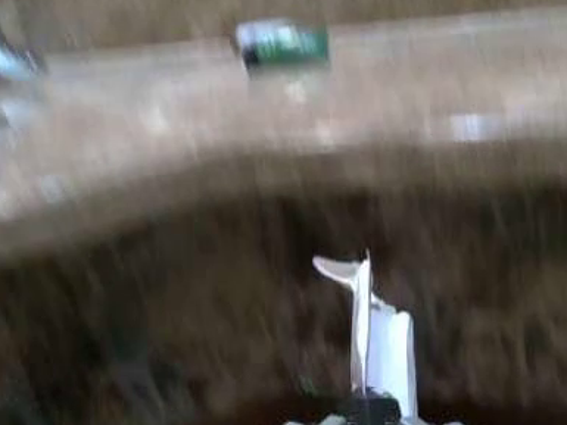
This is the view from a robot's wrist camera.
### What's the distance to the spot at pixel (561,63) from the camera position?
43.2 centimetres

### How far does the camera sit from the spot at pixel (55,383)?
41.6 centimetres

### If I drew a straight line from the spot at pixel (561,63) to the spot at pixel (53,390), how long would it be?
50.5 centimetres

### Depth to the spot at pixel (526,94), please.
38.4 centimetres

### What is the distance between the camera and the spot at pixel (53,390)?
41.8 centimetres

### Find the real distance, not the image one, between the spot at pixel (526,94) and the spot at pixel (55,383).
43.3 centimetres

